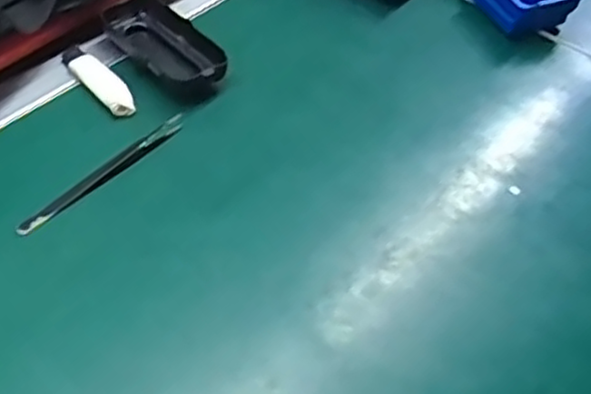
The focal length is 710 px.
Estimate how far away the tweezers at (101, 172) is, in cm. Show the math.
Edges: (17, 234), (181, 120)
Real span across the view ≈ 13.3 cm
Span in the image = √((181 − 17)² + (234 − 120)²) = 200 px
Depth = focal length × real span ÷ span in the image = 710 × 13.3 ÷ 200 = 47.2 cm
